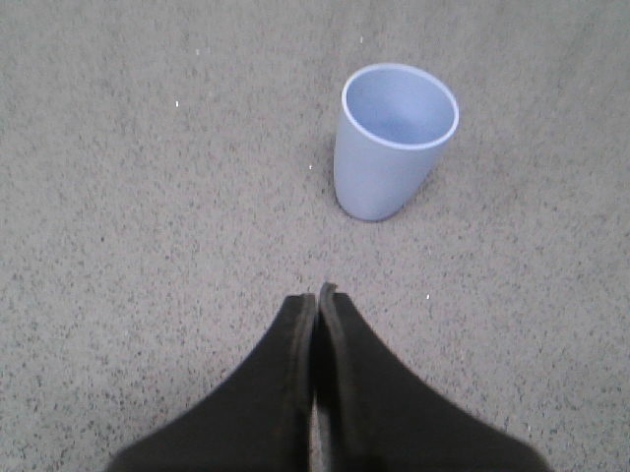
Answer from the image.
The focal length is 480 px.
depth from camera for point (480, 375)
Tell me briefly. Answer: About 32.8 centimeters from the camera.
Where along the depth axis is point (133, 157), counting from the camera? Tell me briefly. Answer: Maybe 39.3 centimeters.
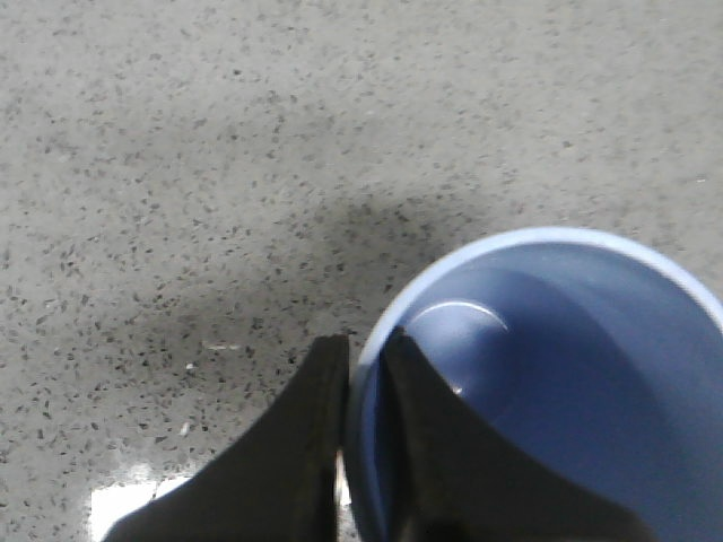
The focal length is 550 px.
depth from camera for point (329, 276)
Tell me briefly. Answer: About 21.3 centimeters from the camera.
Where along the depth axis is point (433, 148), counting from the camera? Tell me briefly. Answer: Maybe 22.8 centimeters.
